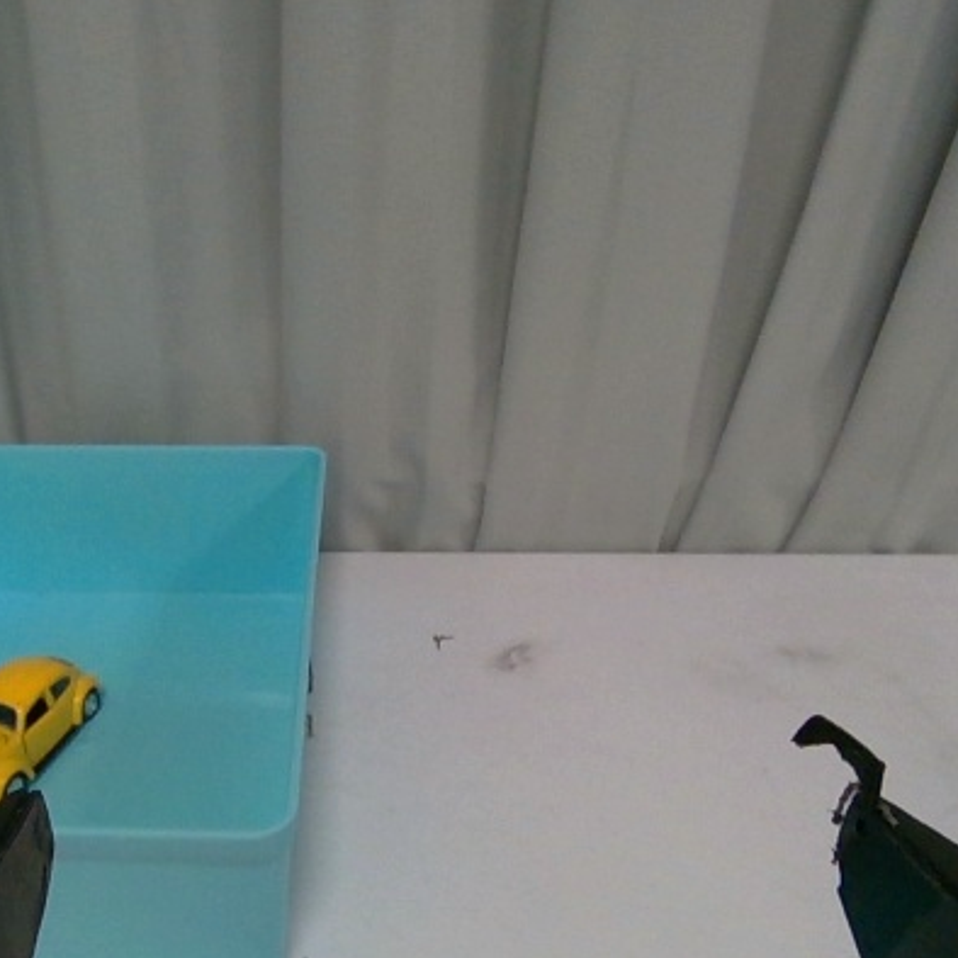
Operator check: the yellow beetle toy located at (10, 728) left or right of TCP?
left

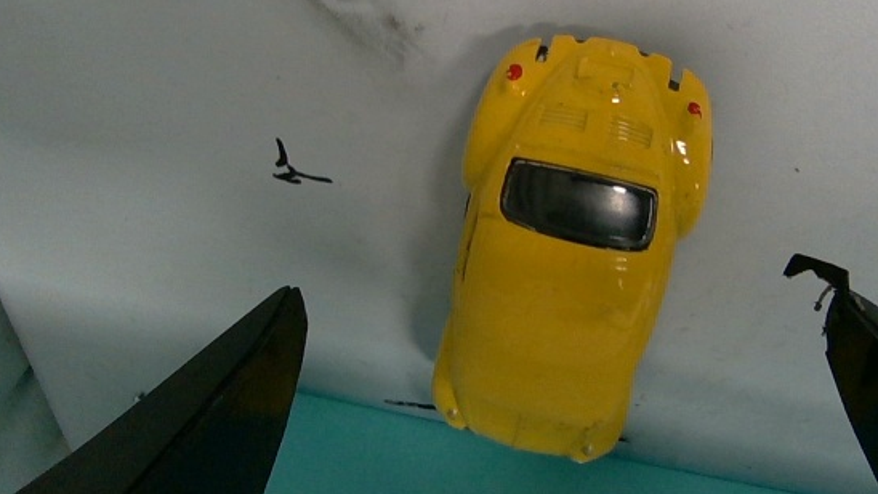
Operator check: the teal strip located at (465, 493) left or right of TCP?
left

